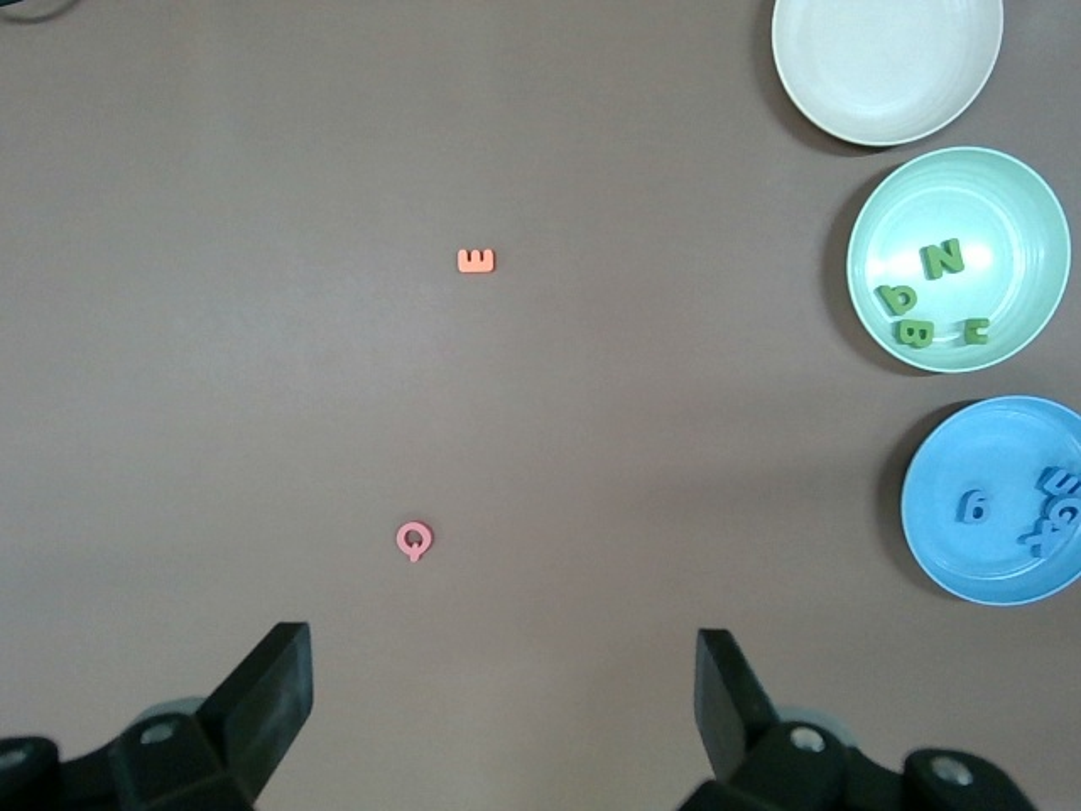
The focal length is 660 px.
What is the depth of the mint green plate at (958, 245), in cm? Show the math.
True span ≈ 19.7 cm
Opposite edges: (959, 147), (959, 370)
Span in pixels = 370 - 147 = 223 px
Depth = focal length · true span / span in pixels = 660 · 19.7 / 223 = 58.3 cm
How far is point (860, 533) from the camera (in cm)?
62.9
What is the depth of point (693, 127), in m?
0.597
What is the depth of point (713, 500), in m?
0.629
